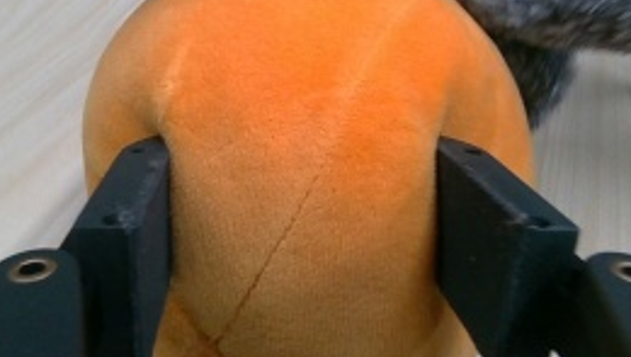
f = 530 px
1. From the camera's point of view, which is nearer: the spot at column 554, row 88 or the spot at column 581, row 299?
A. the spot at column 581, row 299
B. the spot at column 554, row 88
A. the spot at column 581, row 299
2. Say the depth of the spot at column 457, row 265.
A. 46 mm
B. 87 mm
B. 87 mm
3. Estimate the true distance between the spot at column 241, row 210 and the spot at column 224, row 149.
A. 21 mm
B. 10 mm
B. 10 mm
4. Please tell me the depth of the spot at column 120, row 222 as seen from the camera.
A. 143 mm
B. 65 mm
C. 30 mm
B. 65 mm
5. Need depth of the spot at column 151, row 195 from the camera.
A. 29 mm
B. 118 mm
C. 74 mm
D. 47 mm
C. 74 mm
6. Does the spot at column 241, row 210 fall at a range of less than 190 mm from the camera?
A. No
B. Yes
B. Yes
7. How much distance separates the camera from the spot at column 224, row 149?
A. 257 mm
B. 84 mm
C. 147 mm
B. 84 mm
